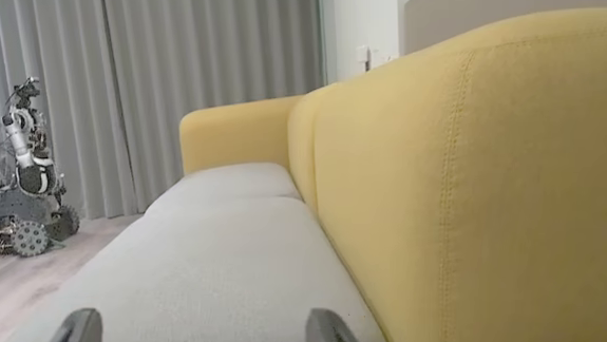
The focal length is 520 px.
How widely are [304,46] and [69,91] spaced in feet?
5.369

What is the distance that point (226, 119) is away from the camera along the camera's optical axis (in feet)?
9.404

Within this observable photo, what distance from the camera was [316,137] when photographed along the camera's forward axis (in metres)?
1.557

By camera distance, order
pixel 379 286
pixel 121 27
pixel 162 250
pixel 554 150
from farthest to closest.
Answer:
1. pixel 121 27
2. pixel 162 250
3. pixel 379 286
4. pixel 554 150

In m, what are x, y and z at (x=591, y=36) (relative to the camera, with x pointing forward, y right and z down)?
(0.580, 0.266, -0.121)

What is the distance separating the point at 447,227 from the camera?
0.579m

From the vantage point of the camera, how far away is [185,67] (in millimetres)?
3664

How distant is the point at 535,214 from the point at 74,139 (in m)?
3.591

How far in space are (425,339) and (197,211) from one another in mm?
940

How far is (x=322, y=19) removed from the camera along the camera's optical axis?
3.566 meters

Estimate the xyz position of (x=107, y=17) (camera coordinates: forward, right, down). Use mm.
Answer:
(3605, -1321, -1040)

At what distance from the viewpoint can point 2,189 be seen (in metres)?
2.809

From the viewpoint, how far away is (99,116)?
11.939 feet

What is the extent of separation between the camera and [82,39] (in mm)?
3602

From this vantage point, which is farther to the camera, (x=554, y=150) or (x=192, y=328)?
(x=192, y=328)

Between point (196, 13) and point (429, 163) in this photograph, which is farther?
point (196, 13)

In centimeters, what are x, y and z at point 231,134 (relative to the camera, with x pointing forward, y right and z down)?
(286.6, -38.3, -19.4)

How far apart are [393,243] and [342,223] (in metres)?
0.387

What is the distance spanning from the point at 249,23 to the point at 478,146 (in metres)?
3.295

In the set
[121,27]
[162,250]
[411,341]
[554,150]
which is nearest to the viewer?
[554,150]

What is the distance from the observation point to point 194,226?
1.245 m

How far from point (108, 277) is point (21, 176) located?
2.252 m

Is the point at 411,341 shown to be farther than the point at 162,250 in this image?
No
